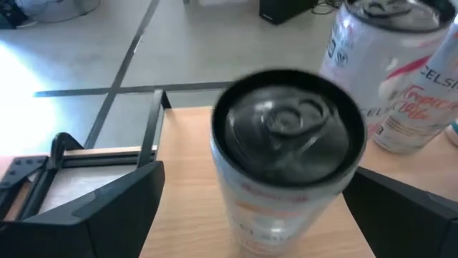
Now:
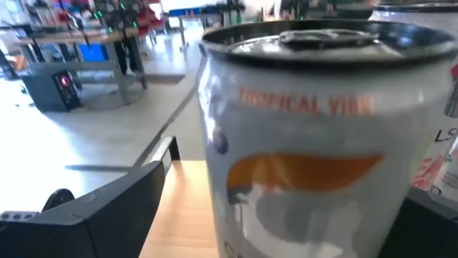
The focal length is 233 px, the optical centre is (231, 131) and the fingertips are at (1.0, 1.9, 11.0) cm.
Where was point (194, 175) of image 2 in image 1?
[192, 124]
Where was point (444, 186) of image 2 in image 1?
[386, 126]
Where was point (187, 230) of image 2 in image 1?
[193, 173]
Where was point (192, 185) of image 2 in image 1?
[192, 134]
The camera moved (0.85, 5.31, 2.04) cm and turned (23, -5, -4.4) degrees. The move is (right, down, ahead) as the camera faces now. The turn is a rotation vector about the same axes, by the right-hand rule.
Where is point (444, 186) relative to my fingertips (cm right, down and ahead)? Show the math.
In image 1: (386, 126)
Lens distortion: small
Corrected for the turn = (386, 126) rotated by (-23, 5, 4.4) degrees = (430, 243)
Disparity in y = 243 - 186 = 57 px
Pixels from centre = 243 - 131 = 112 px
Depth = (focal length · move down - pixels from centre · move ahead) / disparity = (233 · 5.31 - 112 · 2.04) / 57 = (1237.23 - 228.48) / 57 = 1008.75 / 57 = 17.7 cm
Right of the camera ≈ 16.4 cm
Down from the camera ≈ 4.3 cm
From the fingertips = (right, down, depth) - fingertips = (16.4, 4.3, 17.7) - (1.0, 1.9, 11.0) = (15.4, 2.4, 6.7) cm
Between the fingers? no
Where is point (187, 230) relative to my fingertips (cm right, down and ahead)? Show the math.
In image 1: (193, 173)
Lens distortion: small
Corrected for the turn = (193, 173) rotated by (-23, 5, 4.4) degrees = (202, 279)
Disparity in y = 279 - 230 = 49 px
Pixels from centre = 279 - 131 = 148 px
Depth = (focal length · move down - pixels from centre · move ahead) / disparity = (233 · 5.31 - 148 · 2.04) / 49 = (1237.23 - 301.92) / 49 = 935.31 / 49 = 19.1 cm
Right of the camera = (x - centre x) · depth / focal length = (187 - 231) · 19.1 / 233 = -3.6 cm
Down from the camera = (y - centre y) · depth / focal length = (230 - 131) · 19.1 / 233 = 8.1 cm
From the fingertips = (right, down, depth) - fingertips = (-3.6, 8.1, 19.1) - (1.0, 1.9, 11.0) = (-4.6, 6.2, 8.1) cm
Between the fingers? no
